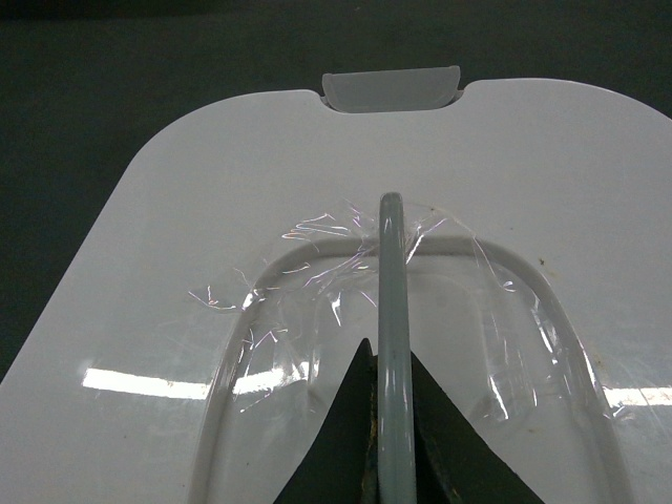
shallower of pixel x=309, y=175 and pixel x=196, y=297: Pixel x=196, y=297.
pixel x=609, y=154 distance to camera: 16.0 cm.
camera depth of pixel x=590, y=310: 11.8 cm.
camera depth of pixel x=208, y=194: 16.5 cm.
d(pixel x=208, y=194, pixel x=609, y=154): 15.4 cm.
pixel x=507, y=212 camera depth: 14.5 cm.
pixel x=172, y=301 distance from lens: 13.4 cm.
